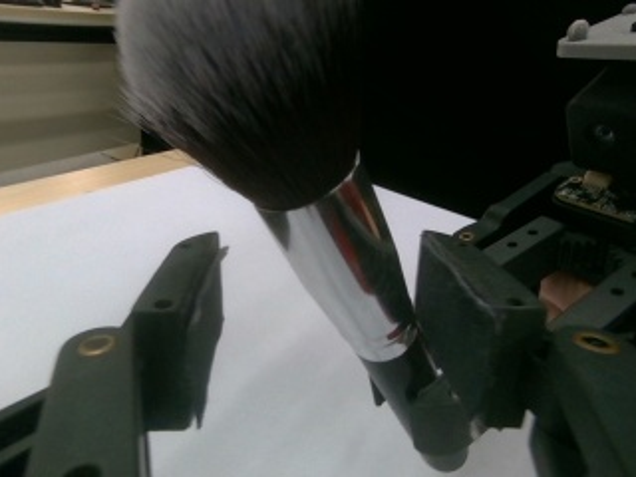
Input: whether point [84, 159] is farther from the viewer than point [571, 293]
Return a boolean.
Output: True
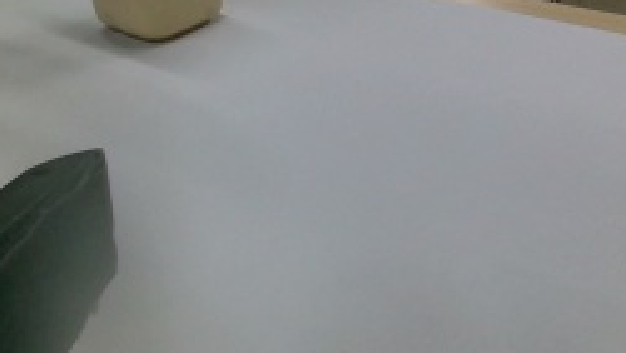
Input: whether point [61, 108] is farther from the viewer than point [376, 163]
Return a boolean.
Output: True
